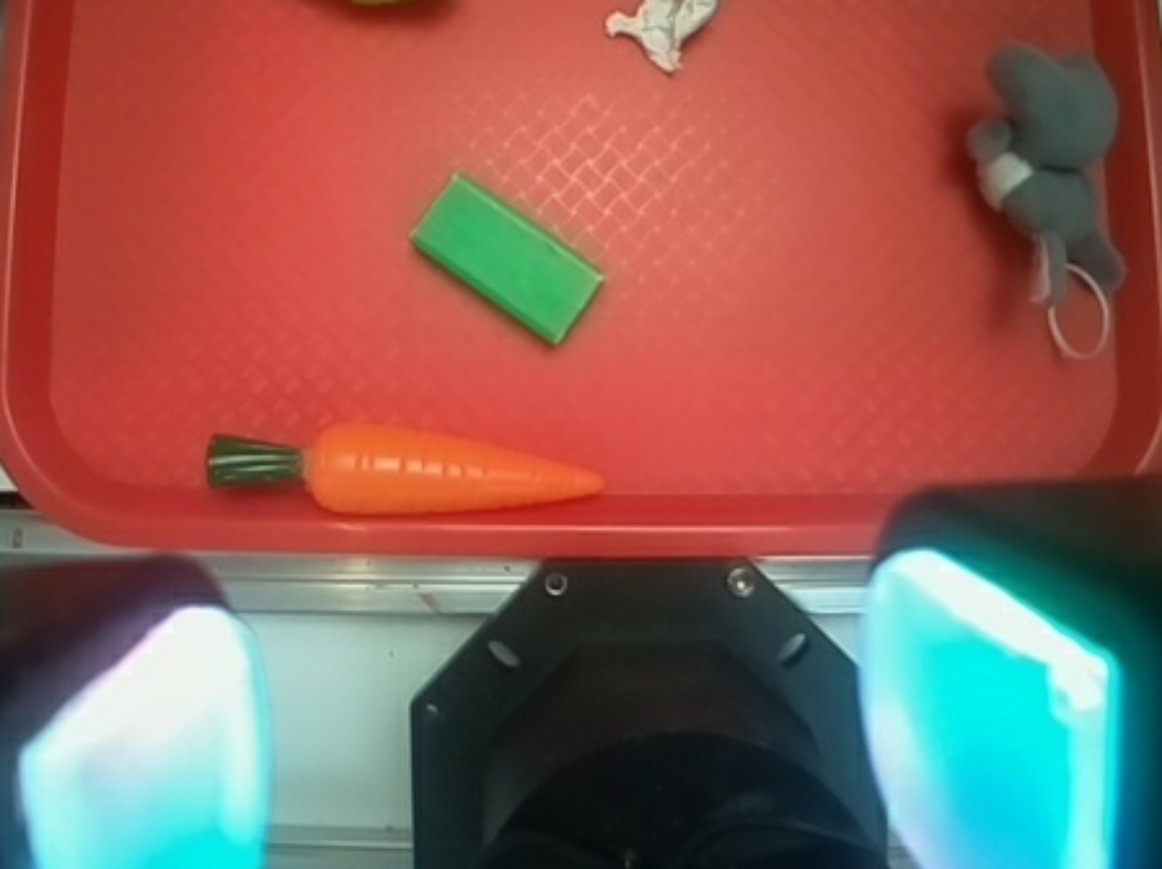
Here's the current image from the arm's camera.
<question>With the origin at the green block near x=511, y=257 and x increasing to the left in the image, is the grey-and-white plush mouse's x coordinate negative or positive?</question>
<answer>negative</answer>
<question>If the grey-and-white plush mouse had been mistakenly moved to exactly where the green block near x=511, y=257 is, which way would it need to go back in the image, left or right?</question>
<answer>right</answer>
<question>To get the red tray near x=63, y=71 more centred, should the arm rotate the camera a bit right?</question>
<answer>no</answer>
